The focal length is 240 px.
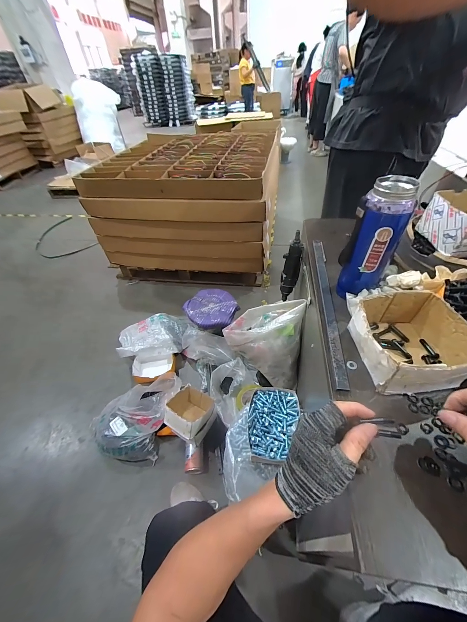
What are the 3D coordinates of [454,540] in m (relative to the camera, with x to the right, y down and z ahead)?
(0.231, 0.239, 0.249)

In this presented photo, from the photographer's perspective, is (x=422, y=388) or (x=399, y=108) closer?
(x=422, y=388)

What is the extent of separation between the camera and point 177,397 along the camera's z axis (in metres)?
0.86

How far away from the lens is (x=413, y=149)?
0.69 m

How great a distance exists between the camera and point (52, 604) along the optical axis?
2.093 feet

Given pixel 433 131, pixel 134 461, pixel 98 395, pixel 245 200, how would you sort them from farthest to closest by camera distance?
pixel 245 200 > pixel 98 395 > pixel 134 461 > pixel 433 131

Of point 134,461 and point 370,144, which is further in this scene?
point 134,461

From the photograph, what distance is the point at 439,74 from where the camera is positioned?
58.8 cm

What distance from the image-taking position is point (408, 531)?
0.837 ft

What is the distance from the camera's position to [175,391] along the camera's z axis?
0.85 meters

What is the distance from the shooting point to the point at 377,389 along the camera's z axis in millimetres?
363

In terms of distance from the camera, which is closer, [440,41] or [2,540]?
[440,41]

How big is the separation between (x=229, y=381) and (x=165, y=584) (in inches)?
28.63

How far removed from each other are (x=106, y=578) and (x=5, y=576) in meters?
0.29

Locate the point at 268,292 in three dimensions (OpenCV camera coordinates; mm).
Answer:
(219, -118, 1493)

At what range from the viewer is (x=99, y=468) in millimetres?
853

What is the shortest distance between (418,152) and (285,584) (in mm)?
1281

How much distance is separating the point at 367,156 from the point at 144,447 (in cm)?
121.1

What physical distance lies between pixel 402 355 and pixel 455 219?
301 mm

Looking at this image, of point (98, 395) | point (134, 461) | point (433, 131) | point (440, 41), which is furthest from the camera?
point (98, 395)

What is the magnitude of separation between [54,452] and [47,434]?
71 mm

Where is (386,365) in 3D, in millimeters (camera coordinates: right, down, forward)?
(212, 75, 330)

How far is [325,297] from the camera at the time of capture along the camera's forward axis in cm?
50.5
